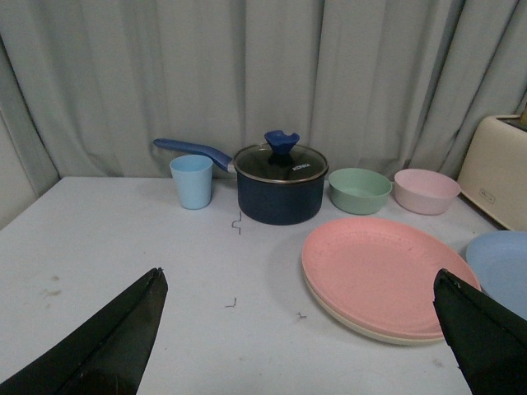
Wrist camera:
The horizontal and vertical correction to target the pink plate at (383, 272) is 16.1cm right and 24.8cm down.
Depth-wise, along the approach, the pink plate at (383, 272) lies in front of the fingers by 27.3cm.
